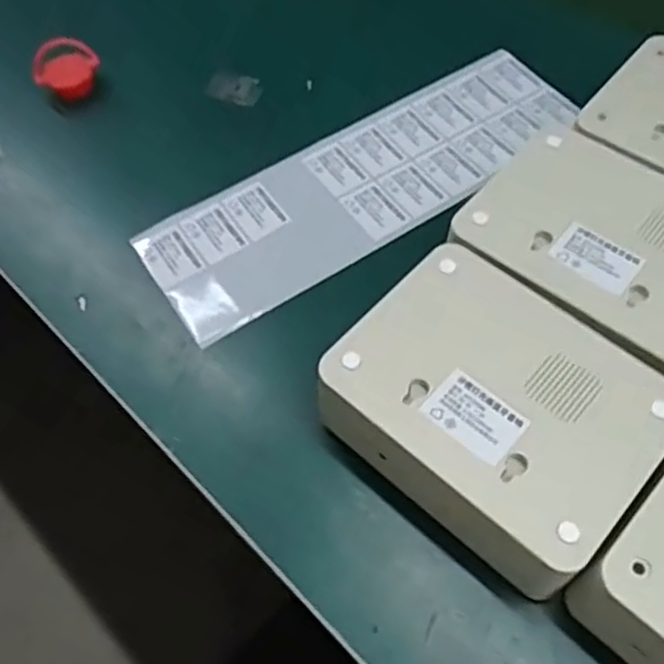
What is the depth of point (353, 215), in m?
0.441
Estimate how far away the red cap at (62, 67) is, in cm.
49.3
